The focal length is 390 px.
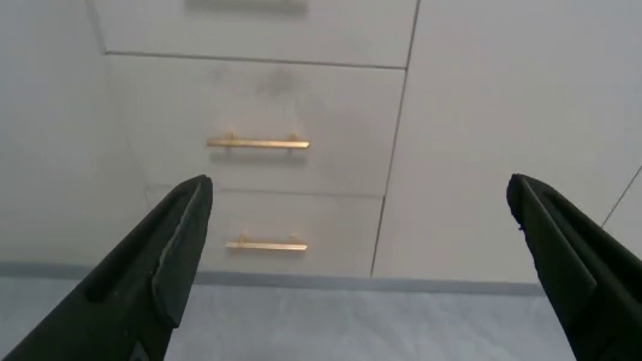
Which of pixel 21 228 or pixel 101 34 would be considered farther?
pixel 21 228

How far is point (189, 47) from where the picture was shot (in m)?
0.50

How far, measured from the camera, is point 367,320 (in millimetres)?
783

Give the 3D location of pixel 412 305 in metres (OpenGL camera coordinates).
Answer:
(0.193, -0.263, -0.812)

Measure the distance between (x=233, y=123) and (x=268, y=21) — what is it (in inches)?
5.96

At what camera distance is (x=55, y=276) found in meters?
0.87

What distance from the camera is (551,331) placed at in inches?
30.39

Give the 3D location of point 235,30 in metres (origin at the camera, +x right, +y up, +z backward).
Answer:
(-0.104, 0.181, -0.489)

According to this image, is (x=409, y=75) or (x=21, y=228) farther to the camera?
(x=21, y=228)

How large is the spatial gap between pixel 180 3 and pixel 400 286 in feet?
2.16

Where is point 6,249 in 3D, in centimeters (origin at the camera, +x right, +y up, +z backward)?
(-60.2, -13.3, -76.7)

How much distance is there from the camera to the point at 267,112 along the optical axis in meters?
0.55

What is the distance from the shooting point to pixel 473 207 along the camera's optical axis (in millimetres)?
637

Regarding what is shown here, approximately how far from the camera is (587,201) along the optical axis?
2.050 feet

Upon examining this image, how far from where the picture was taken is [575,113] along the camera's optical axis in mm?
531

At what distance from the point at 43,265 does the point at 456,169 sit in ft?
2.63

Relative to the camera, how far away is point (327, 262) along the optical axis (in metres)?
0.73

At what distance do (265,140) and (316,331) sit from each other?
407 mm

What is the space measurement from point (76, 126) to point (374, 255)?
1.697 ft

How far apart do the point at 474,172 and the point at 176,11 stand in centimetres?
46.2
